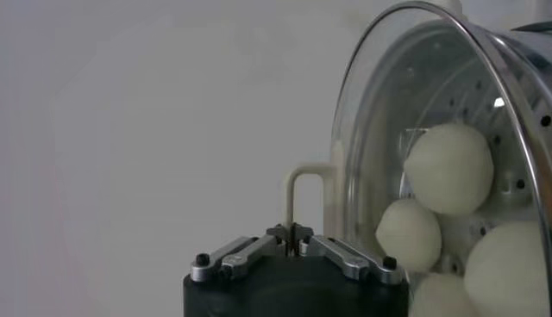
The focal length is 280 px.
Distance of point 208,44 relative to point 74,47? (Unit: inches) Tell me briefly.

I get 9.7 in.

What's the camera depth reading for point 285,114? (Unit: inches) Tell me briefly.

I'd estimate 21.5 in.

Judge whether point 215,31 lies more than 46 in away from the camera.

no

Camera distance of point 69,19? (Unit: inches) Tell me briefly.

20.5 in or so.

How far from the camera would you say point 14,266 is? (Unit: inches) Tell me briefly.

It's roughly 20.1 in from the lens.

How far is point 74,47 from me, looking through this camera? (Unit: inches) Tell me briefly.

Around 20.6 in.

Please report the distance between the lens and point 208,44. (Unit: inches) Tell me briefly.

The depth is 21.2 in.

